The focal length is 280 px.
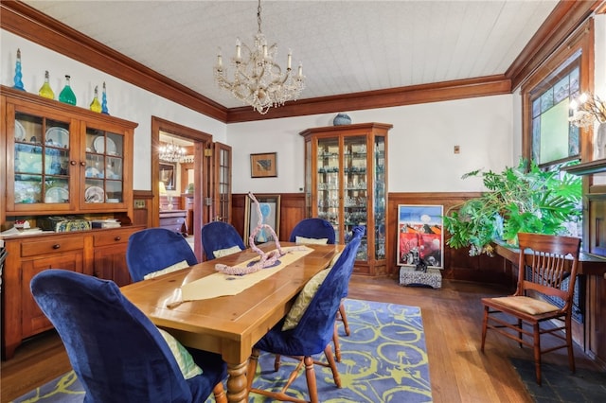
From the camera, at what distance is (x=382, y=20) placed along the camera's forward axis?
8.43 ft

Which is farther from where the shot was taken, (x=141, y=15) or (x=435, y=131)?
(x=435, y=131)

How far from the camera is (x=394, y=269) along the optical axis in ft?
13.9

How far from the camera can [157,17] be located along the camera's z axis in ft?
8.33

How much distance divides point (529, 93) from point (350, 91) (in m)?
2.22

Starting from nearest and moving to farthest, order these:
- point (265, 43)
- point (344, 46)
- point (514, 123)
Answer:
point (265, 43) < point (344, 46) < point (514, 123)

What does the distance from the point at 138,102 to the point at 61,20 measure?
104 cm

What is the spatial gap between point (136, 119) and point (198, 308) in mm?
3151

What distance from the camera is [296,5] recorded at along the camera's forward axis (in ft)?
7.77

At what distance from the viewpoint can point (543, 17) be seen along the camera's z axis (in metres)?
2.55

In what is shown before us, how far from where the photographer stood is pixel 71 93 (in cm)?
266

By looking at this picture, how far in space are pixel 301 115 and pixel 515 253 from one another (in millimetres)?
3519

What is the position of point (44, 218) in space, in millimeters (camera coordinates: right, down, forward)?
(-2380, 152, 2580)

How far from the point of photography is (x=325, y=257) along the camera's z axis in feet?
7.34

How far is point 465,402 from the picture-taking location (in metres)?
1.66

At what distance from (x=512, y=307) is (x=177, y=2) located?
354 centimetres

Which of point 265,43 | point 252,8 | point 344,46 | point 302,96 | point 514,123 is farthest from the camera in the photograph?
point 302,96

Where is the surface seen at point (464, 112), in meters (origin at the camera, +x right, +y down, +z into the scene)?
(2.27, -1.26, 3.95)

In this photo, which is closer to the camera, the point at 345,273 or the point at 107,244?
the point at 345,273

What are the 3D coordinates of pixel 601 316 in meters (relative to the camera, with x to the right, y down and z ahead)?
(2.14, 0.82, 2.01)

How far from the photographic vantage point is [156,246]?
1912 mm

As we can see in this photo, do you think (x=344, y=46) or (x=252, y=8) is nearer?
(x=252, y=8)

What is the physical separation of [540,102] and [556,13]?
1000 mm
